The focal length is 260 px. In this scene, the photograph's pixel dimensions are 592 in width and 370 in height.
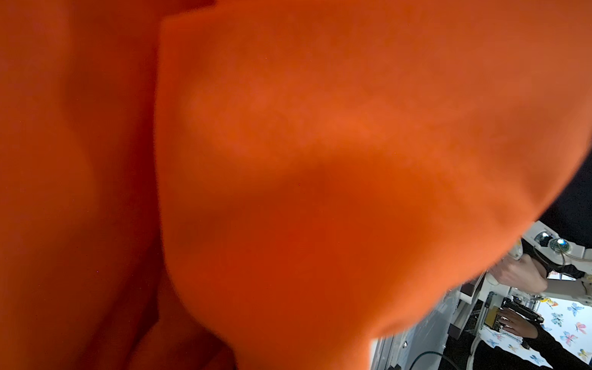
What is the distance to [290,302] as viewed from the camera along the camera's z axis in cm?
6.3

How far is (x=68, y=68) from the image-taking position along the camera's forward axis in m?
0.049

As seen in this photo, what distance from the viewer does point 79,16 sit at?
4.8cm

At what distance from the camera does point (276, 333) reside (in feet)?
0.206
